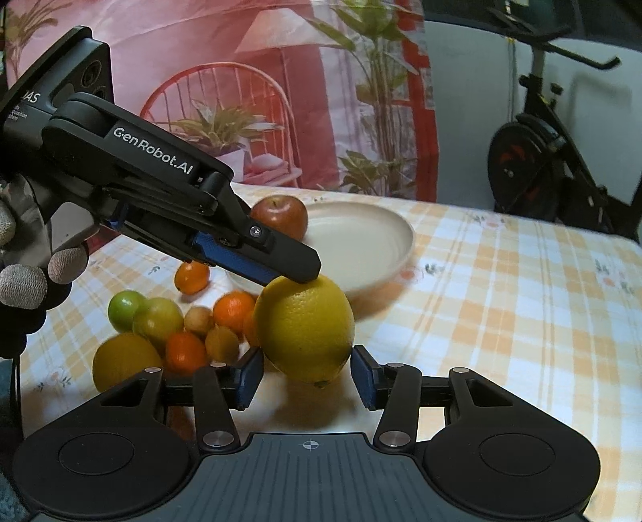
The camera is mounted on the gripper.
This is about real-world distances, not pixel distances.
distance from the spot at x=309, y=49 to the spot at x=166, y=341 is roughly 31 inches
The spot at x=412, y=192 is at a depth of 37 inches.
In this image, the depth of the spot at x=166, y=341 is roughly 9 inches.
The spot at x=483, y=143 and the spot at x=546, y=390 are 58 inches apart.
